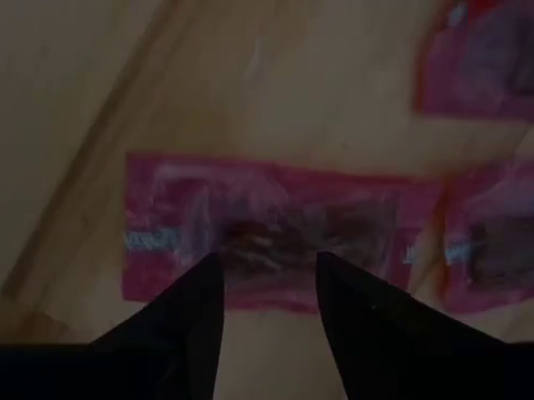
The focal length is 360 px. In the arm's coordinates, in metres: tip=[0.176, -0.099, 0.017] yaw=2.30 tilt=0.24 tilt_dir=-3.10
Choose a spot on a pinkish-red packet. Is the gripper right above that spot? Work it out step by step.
Pinkish-red packet: at (200, 199)
Going straight down, the gripper lands at: (255, 242)
Gap right in the image ≈ -0.021 m
Gap up in the image ≈ 0.017 m
Image right, in the arm's axes = (cos(yaw), sin(yaw)) = (cos(2.30), sin(2.30)) = (-0.666, 0.746)
Image up, in the arm's axes = (-sin(yaw), cos(yaw)) = (-0.746, -0.666)
Move = gap right × image right + gap up × image up = -0.021 × (-0.666, 0.746) + 0.017 × (-0.746, -0.666) = (0.001, -0.027) m
Goal = tip + move = (0.176, -0.099) + (0.001, -0.027) = (0.177, -0.126) m
Length of the move = √(0.001² + (-0.027)²) = 0.027 m
Lined up (within 0.02 m)? 0.027 ≥ 0.02, so no
